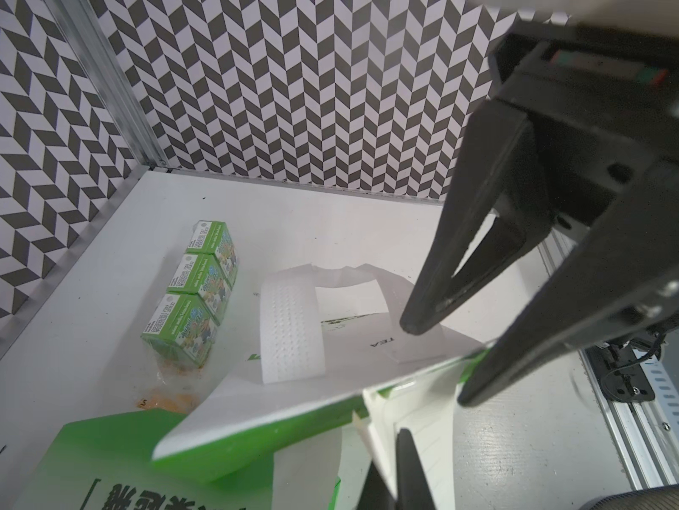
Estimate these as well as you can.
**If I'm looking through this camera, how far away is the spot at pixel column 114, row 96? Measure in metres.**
About 0.488 metres.

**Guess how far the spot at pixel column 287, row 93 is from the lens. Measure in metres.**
0.486 metres from the camera.

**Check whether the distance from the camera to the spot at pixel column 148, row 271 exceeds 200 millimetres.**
yes

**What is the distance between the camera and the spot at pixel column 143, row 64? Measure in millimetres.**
About 485 millimetres from the camera.

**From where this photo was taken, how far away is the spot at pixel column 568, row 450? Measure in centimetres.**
28.2 centimetres, roughly.

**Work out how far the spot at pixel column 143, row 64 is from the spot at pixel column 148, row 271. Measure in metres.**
Estimated: 0.286 metres.

